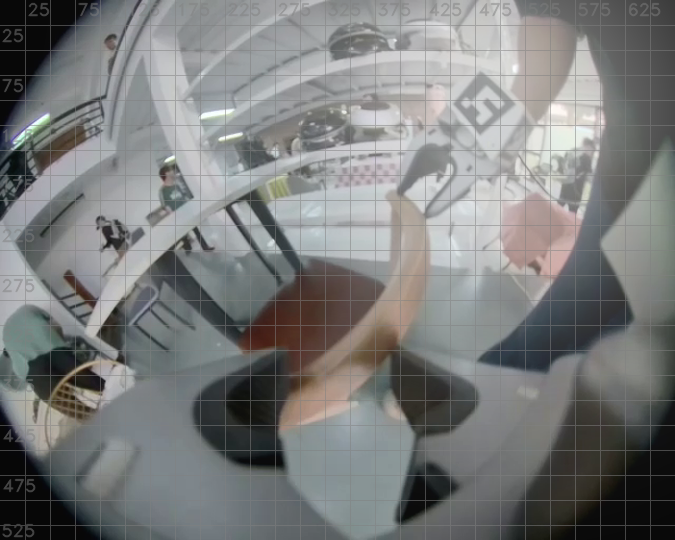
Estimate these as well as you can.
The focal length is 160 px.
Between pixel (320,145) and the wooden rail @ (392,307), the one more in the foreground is the wooden rail @ (392,307).
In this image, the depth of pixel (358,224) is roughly 1.84 metres.
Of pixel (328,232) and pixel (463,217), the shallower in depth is pixel (463,217).
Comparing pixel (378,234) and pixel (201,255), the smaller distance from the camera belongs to pixel (378,234).
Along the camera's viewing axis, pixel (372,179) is 1.64 metres out.
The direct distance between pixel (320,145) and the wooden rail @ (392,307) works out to 1.00 metres.
